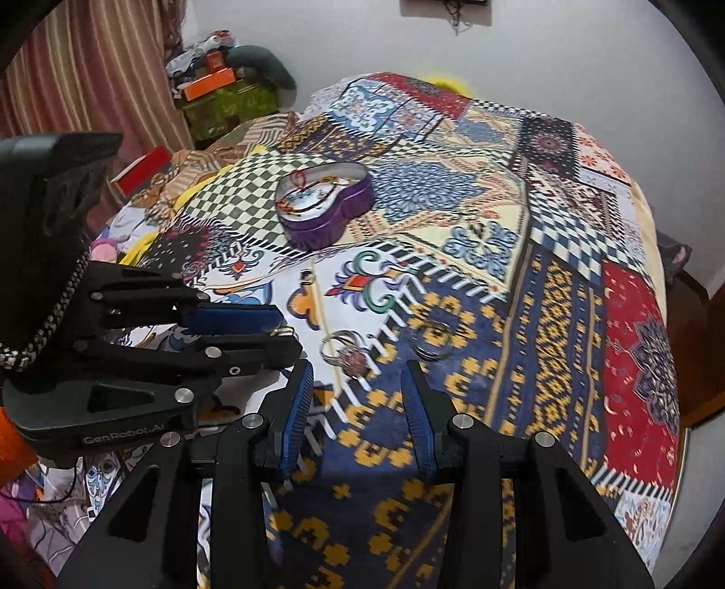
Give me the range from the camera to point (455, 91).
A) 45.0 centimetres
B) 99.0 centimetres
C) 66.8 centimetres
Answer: B)
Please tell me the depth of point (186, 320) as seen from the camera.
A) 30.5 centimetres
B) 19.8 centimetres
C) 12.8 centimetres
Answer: C)
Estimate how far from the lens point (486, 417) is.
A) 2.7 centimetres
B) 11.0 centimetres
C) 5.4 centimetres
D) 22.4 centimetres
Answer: B)
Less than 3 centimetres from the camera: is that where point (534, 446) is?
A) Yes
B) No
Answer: B)
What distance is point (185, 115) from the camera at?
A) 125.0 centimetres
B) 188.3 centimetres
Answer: A)
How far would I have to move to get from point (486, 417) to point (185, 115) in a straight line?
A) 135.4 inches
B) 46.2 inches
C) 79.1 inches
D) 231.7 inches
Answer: C)
